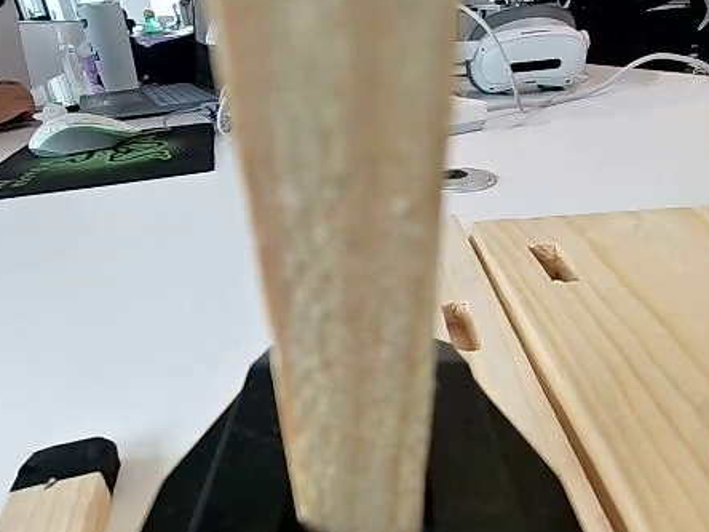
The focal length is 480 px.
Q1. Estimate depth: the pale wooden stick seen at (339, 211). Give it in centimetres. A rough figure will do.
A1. ~4 cm

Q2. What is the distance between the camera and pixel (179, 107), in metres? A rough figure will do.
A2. ~0.76 m

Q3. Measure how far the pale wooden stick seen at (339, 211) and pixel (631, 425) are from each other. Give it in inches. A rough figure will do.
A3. ~4 in

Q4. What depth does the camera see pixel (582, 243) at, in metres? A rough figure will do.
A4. ~0.19 m

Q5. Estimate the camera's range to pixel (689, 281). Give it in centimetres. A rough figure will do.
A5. ~16 cm

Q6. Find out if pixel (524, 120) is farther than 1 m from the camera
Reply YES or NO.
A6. NO

